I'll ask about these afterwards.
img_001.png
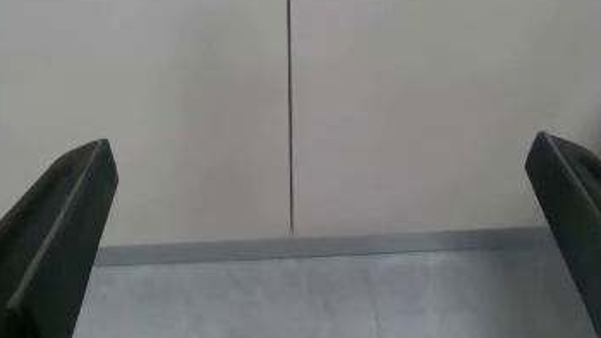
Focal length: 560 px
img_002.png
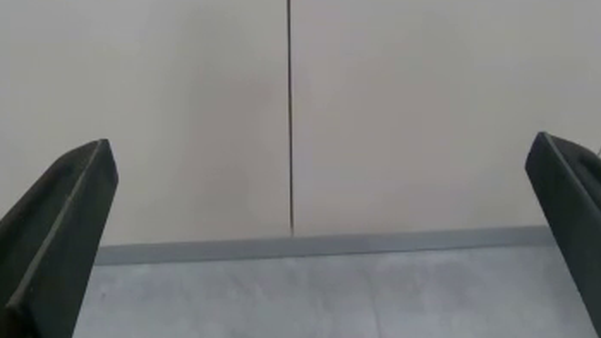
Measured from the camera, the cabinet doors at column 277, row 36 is 576 millimetres away.
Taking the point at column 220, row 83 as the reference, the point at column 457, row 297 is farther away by 266 millimetres.
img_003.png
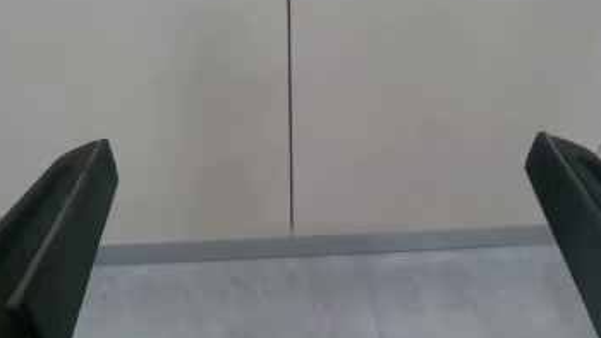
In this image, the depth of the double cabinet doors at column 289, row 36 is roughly 583 millimetres.
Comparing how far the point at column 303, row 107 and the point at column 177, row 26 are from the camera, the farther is the point at column 303, row 107.
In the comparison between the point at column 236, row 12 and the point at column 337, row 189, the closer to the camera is the point at column 236, row 12.
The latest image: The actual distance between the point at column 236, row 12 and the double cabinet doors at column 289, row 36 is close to 62 millimetres.
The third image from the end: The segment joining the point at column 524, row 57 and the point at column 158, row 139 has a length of 425 millimetres.
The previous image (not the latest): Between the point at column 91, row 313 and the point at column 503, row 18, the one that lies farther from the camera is the point at column 91, row 313.
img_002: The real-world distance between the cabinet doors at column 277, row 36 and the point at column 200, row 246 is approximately 427 millimetres.
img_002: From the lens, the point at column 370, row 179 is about 739 millimetres away.
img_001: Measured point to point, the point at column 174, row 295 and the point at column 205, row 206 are 210 millimetres apart.
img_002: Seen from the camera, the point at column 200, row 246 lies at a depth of 886 millimetres.
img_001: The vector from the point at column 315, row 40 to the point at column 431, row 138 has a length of 208 millimetres.
